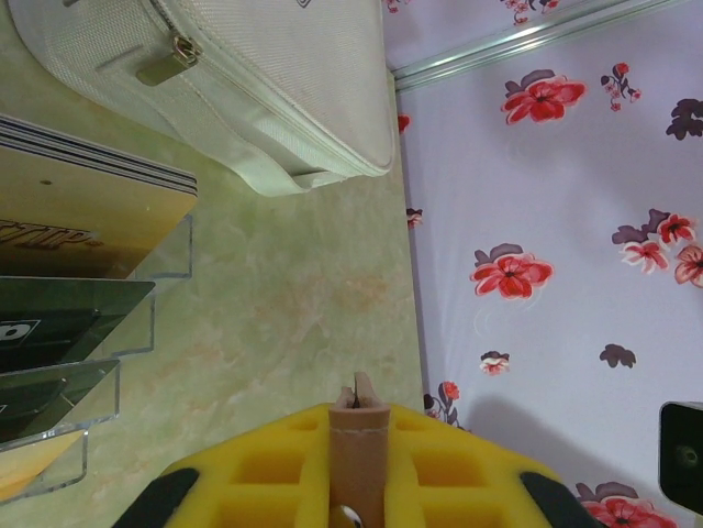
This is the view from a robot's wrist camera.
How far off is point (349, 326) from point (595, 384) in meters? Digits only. 0.388
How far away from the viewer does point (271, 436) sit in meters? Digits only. 0.072
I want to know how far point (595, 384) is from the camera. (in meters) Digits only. 0.603
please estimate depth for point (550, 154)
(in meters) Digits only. 0.660
